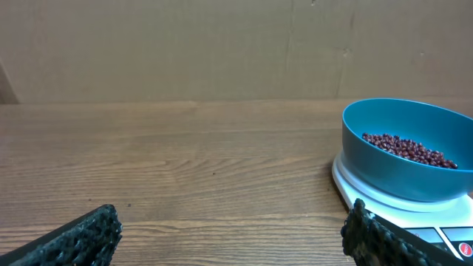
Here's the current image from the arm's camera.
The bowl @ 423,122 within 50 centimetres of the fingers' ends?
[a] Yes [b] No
a

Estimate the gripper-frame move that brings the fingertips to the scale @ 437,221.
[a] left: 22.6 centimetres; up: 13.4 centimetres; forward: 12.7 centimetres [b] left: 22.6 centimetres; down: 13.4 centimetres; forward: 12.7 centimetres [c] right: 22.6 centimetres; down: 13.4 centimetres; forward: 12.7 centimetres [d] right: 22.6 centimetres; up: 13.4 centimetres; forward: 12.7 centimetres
c

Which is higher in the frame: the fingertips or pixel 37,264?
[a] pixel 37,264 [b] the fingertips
b

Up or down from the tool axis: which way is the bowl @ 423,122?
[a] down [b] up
a

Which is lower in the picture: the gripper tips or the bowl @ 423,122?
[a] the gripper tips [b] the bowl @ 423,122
a

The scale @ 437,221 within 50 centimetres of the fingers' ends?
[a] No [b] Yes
b

